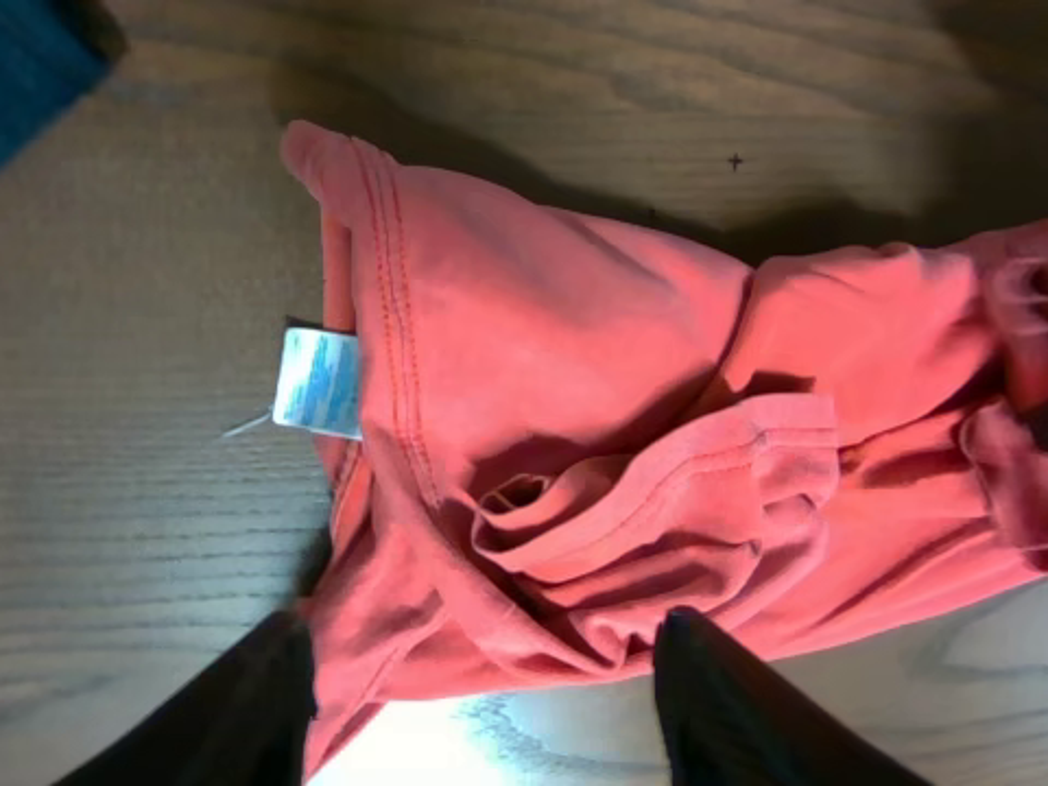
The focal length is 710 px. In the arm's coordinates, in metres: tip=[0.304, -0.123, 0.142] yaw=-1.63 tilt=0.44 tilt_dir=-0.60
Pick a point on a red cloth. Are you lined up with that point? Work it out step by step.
Red cloth: at (627, 367)
Spot straight below the gripper: (378, 455)
Error right in the picture ≈ 0.073 m
Error up in the picture ≈ 0.032 m
Picture right, in the arm's axes = (cos(yaw), sin(yaw)) = (cos(-1.63), sin(-1.63)) = (-0.059, -0.998)
Picture up, in the arm's axes = (-sin(yaw), cos(yaw)) = (0.998, -0.059)
Move = error right * picture right + error up * picture up = 0.073 * (-0.059, -0.998) + 0.032 * (0.998, -0.059) = (0.028, -0.075) m
New position = tip + move = (0.304, -0.123) + (0.028, -0.075) = (0.332, -0.198) m
Distance to move = sqrt(0.028^2 + (-0.075)^2) = 0.080 m
Lined up (within 0.02 m)? 0.080 >= 0.02, so no
